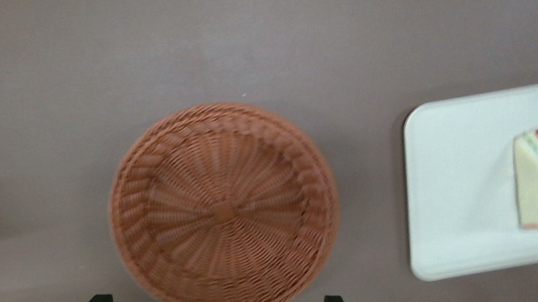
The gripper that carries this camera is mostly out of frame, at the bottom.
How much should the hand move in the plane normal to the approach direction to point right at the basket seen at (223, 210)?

0.8 inches to the left; 1.5 inches down

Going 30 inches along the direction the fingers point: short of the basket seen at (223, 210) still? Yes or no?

no

